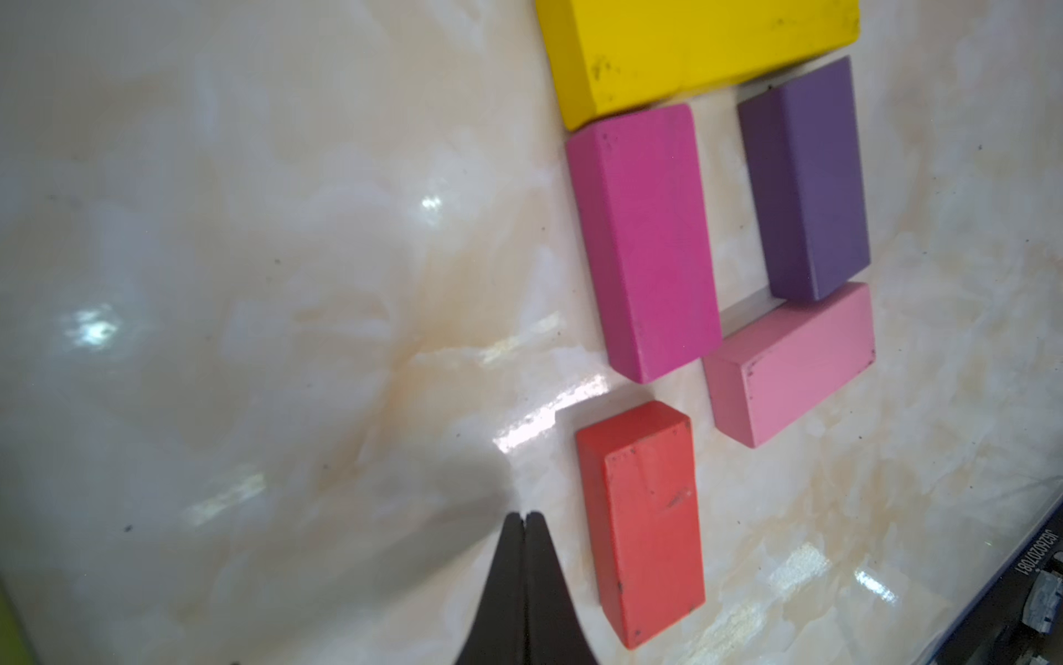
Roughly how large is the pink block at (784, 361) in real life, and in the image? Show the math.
Real size: about 6.3 cm
Edges: (713, 413), (870, 300)
Size in the image = sqrt((870 - 713)^2 + (413 - 300)^2) = 193 px
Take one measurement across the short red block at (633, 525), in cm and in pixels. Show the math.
Real size: about 3.1 cm
Edges: (589, 532), (698, 517)
Size in the image = sqrt((698 - 589)^2 + (532 - 517)^2) = 110 px
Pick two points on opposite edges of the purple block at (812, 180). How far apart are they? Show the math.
Real size: about 3.2 cm
Edges: (752, 187), (861, 175)
Size in the image = sqrt((861 - 752)^2 + (187 - 175)^2) = 110 px
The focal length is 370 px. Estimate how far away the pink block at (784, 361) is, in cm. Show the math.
Distance from the camera = focal length * real size / size in the image = 370 * 6.3 / 193 = 12.1 cm
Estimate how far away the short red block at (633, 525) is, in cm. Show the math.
Distance from the camera = focal length * real size / size in the image = 370 * 3.1 / 110 = 10.4 cm
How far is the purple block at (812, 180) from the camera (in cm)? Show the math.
Distance from the camera = focal length * real size / size in the image = 370 * 3.2 / 110 = 10.8 cm
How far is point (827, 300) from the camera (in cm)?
12.0
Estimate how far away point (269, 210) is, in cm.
7.4
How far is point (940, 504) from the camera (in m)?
0.195
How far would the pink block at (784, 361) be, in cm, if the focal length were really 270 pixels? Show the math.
Distance from the camera = focal length * real size / size in the image = 270 * 6.3 / 193 = 8.8 cm
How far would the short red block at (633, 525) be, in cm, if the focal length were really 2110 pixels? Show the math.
Distance from the camera = focal length * real size / size in the image = 2110 * 3.1 / 110 = 59.5 cm
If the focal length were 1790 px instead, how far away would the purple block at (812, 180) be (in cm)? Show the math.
Distance from the camera = focal length * real size / size in the image = 1790 * 3.2 / 110 = 52.1 cm
